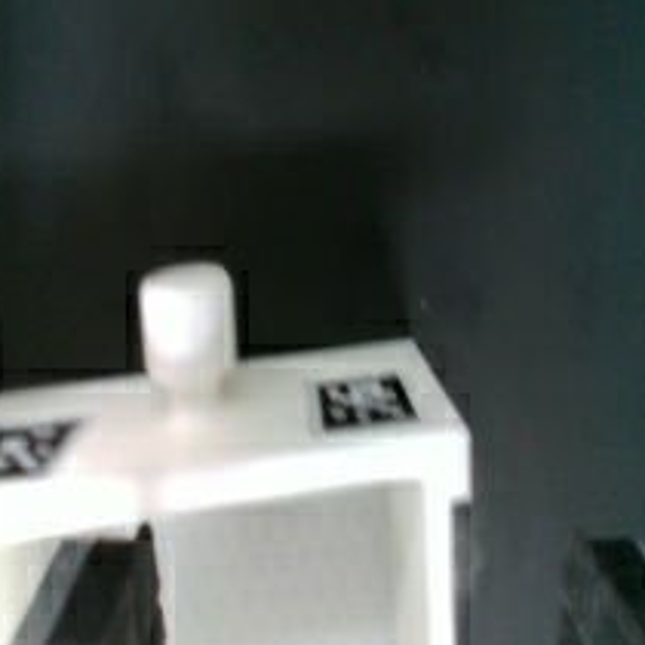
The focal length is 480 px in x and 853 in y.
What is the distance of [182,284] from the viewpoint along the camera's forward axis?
10.0 centimetres

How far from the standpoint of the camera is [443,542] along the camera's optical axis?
99mm

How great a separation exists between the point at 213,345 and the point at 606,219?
4.23 inches

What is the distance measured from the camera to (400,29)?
12.2cm

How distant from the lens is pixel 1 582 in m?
0.13

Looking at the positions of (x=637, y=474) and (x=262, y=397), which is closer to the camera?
(x=262, y=397)

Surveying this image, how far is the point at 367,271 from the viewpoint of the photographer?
13.1cm

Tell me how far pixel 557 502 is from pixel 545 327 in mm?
31

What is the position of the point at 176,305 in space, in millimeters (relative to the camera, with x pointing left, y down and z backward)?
(29, -2, -98)

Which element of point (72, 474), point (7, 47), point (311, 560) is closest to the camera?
point (72, 474)

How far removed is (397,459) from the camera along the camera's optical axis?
0.313ft

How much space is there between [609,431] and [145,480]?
5.05 inches

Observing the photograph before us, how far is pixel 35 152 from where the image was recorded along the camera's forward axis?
0.396ft

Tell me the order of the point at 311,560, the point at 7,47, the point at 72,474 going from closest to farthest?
the point at 72,474
the point at 7,47
the point at 311,560

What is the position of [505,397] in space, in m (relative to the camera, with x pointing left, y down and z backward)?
(-0.052, 0.012, -0.139)

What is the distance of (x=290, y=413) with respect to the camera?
107 mm

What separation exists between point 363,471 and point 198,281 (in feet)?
0.14

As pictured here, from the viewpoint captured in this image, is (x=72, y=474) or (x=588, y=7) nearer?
(x=72, y=474)

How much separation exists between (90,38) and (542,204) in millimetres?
118

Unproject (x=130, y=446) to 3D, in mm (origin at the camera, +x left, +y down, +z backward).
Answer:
(40, 15, -102)

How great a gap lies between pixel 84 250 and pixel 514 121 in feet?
0.37

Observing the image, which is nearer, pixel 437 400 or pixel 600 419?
pixel 437 400

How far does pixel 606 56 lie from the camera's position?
12.7cm
